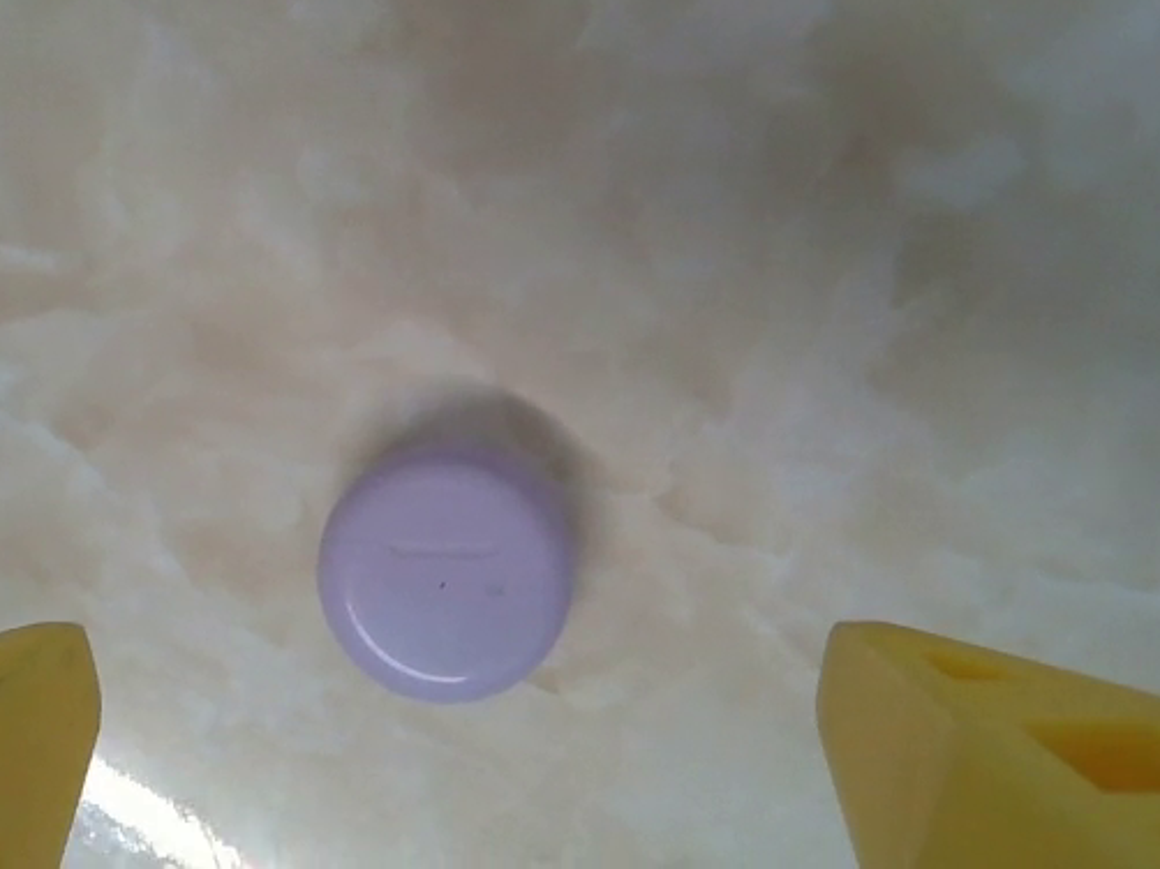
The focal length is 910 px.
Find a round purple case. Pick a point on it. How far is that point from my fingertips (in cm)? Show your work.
Where the fingertips would meet: pixel (459, 667), depth ≈ 9.3 cm
Round purple case: pixel (444, 551), depth ≈ 16.9 cm
Ahead = object depth − fingertip depth = 16.9 − 9.3 = 7.6 cm
Right of the fingertips ≈ -0.2 cm
Down from the fingertips ≈ 0.7 cm
Total distance = √(ahead² + right² + down²) = √(7.6² + (-0.2)² + 0.7²) = 7.6 cm
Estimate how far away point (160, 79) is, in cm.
19.5
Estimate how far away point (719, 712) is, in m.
0.185
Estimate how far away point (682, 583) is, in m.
0.186
